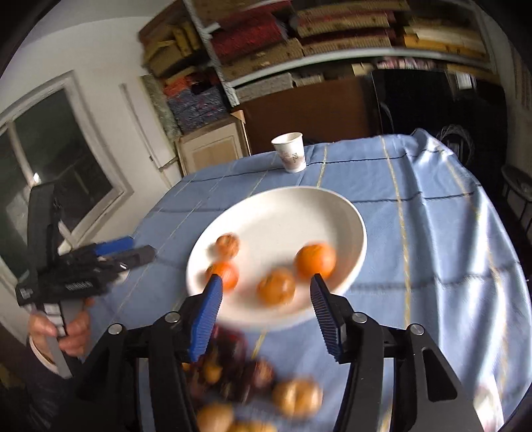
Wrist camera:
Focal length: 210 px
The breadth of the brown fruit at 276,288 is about four centimetres.
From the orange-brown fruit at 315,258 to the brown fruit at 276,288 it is five centimetres.
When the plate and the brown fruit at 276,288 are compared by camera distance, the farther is the plate.
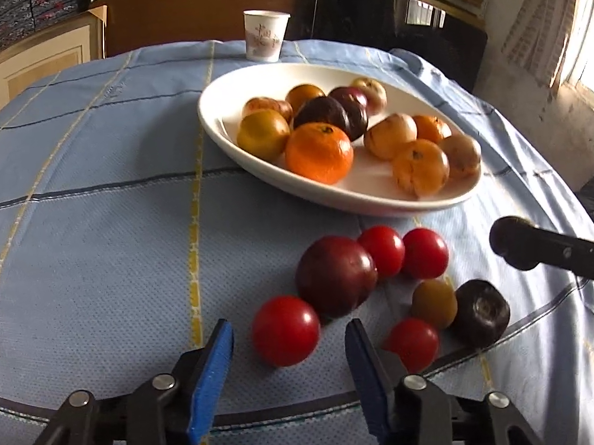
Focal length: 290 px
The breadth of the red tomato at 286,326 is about three centimetres.
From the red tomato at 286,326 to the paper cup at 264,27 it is forty-three centimetres.
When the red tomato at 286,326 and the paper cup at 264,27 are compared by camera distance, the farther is the paper cup.
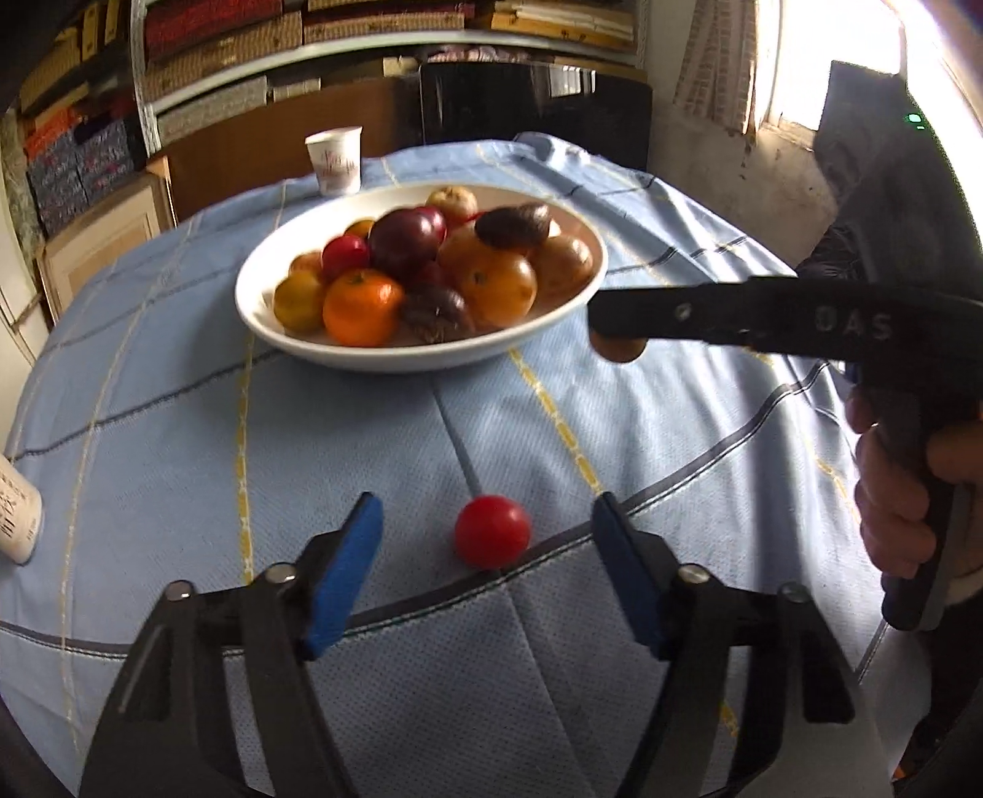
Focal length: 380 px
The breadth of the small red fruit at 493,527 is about three centimetres.
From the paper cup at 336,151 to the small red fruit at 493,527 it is forty-five centimetres.
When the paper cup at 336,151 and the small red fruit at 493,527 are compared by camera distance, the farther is the paper cup.
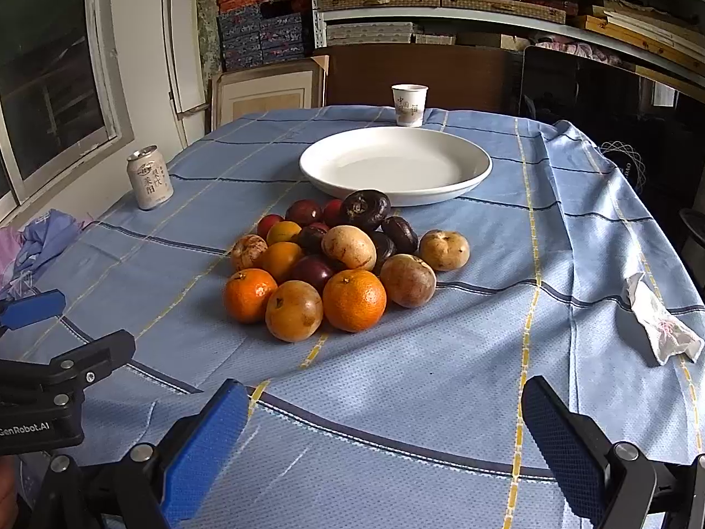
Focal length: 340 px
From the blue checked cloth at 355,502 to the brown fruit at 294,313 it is thirteen centimetres.
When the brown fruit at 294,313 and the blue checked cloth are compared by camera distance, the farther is the brown fruit.
